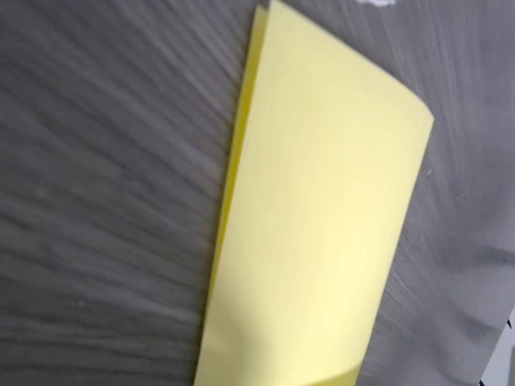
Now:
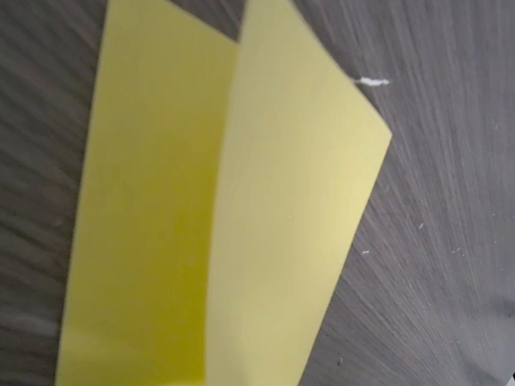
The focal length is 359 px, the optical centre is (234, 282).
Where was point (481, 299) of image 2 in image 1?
[473, 250]
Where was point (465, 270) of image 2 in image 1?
[456, 223]
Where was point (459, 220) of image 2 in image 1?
[446, 173]
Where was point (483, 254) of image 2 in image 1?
[472, 204]
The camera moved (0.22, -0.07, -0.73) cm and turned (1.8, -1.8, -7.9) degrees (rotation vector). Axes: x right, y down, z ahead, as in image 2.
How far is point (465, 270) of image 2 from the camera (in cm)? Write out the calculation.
Same point in image 1: (456, 223)
Lens distortion: small
With the camera's turn undone = (456, 223) rotated by (-1.8, 1.8, 7.9) degrees = (476, 266)
Parallax in x = 476 - 465 = 11 px
Pixels from centre = 476 - 234 = 242 px
Depth = (focal length · move right - pixels from centre · move ahead) / parallax = (359 · 0.22 - 242 · (-0.73)) / 11 = (78.98 - (-176.66)) / 11 = 255.64 / 11 = 23.2 cm
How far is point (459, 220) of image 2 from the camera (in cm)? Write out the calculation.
Same point in image 1: (446, 173)
Lens distortion: small, but non-square pixels can throw off triangulation
Depth ≈ 19.2 cm
